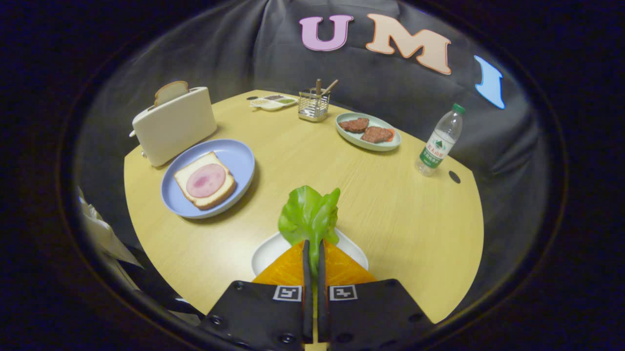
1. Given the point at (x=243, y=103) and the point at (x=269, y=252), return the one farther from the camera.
The point at (x=243, y=103), by depth.
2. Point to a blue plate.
(x=234, y=158)
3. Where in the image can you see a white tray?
(x=266, y=253)
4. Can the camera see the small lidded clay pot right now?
No.
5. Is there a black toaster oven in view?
No.
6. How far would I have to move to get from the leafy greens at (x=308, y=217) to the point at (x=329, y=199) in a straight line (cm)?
About 2.8 cm.
